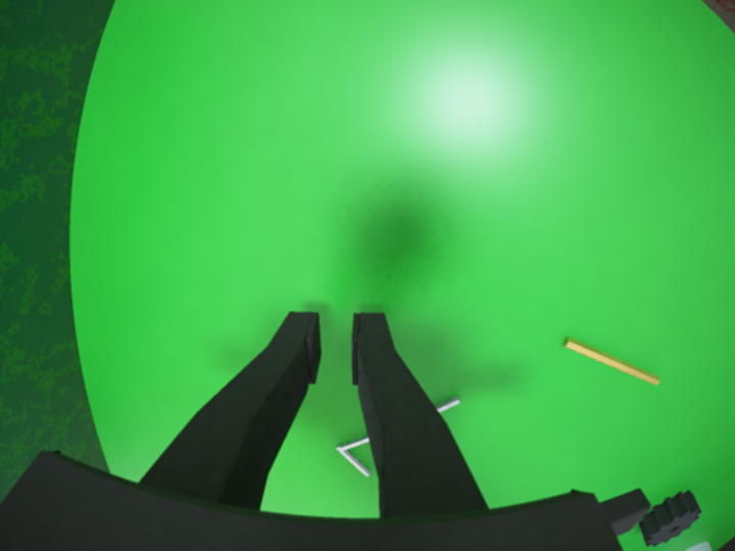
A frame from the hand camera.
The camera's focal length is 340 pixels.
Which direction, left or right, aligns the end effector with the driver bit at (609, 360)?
Should be right.
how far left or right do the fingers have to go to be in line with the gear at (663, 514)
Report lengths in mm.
Should be 221 millimeters to the right.
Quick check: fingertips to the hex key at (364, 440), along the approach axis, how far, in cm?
I'd say 1.3 centimeters.
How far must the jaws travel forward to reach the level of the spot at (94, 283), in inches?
About 2.0 inches along the axis.
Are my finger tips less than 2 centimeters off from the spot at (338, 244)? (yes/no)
No
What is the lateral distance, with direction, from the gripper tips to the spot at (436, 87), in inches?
Just about 1.3 inches to the right.
